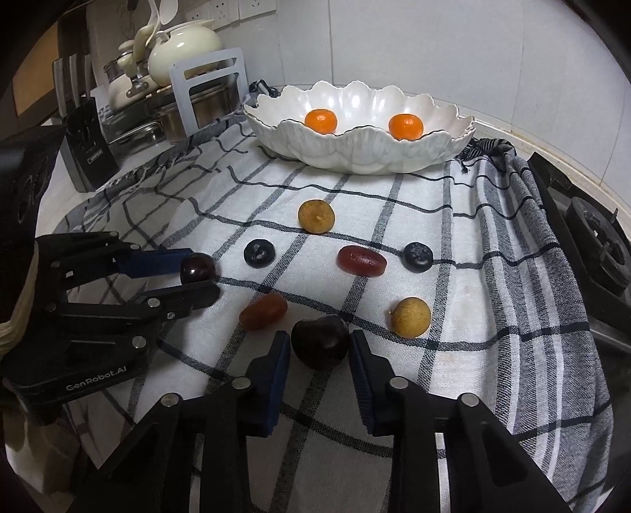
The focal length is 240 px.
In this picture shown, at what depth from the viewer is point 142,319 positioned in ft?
0.300

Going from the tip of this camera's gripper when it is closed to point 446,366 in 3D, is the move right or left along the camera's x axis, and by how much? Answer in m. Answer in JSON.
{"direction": "right", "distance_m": 0.070}

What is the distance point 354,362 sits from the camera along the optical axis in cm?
10.3

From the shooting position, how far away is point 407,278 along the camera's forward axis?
0.154 metres

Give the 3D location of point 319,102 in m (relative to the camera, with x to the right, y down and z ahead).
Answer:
(0.001, -0.273, 0.325)

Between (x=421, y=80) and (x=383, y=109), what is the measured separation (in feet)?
0.321

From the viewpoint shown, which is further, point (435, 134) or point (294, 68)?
point (294, 68)

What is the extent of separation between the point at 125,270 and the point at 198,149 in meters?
0.273

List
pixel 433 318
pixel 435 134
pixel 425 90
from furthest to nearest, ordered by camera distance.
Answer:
pixel 425 90 → pixel 435 134 → pixel 433 318

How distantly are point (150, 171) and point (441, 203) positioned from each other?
1.347 feet

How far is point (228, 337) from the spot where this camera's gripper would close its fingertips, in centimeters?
5.6

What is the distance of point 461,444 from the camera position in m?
0.049

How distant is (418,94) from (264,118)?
0.899ft

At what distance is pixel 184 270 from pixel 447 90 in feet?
1.495

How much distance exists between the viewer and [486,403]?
0.093 m

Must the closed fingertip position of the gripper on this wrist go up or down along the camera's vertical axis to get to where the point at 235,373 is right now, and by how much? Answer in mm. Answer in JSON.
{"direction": "down", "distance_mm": 21}

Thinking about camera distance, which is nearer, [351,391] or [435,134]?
[351,391]

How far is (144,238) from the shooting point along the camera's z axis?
0.202 m

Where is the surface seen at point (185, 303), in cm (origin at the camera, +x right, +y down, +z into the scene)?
(-7.6, 1.9, 12.3)

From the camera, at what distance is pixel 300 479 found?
0.277 ft

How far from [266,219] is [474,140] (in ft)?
1.085

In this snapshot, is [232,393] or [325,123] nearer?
[232,393]

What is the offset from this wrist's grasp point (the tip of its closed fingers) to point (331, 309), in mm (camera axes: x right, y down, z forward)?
(6, -14, 16)

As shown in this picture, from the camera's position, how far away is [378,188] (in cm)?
22.3

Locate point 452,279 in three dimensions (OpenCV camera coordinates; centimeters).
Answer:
(9.0, 0.6, 14.6)

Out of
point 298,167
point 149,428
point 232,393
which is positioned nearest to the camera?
point 149,428

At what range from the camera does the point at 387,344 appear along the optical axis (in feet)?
0.421
